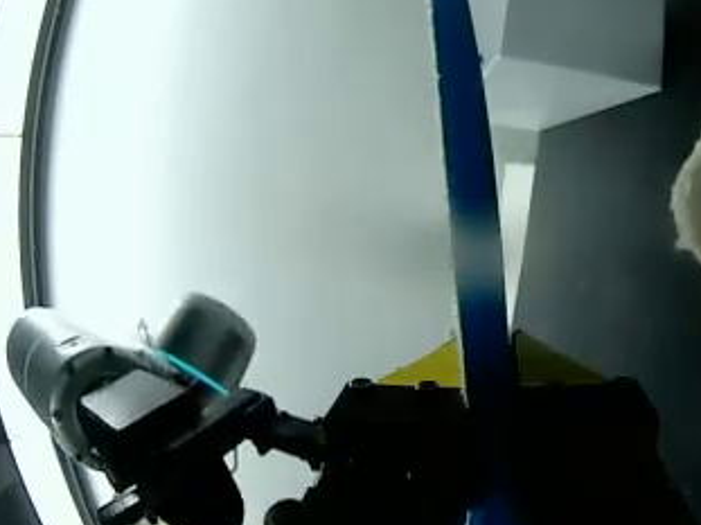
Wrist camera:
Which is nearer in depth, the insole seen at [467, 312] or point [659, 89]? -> It looks like the insole seen at [467, 312] is nearer.
